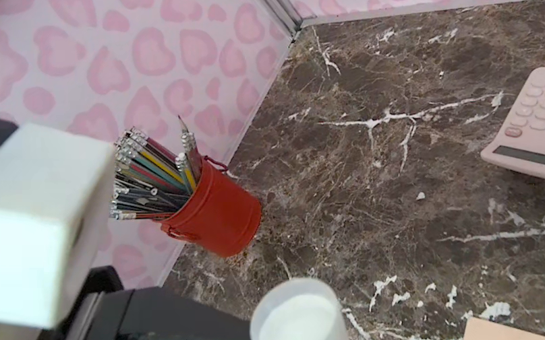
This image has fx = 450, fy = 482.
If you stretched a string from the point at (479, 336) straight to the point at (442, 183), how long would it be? 162 mm
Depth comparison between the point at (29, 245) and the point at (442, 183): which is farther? the point at (442, 183)
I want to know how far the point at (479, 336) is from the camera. 390 mm
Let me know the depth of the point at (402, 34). 663 mm
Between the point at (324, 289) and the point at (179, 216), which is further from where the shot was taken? the point at (179, 216)
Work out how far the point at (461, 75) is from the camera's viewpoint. 549 mm
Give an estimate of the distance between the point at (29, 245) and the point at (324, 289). 72 mm
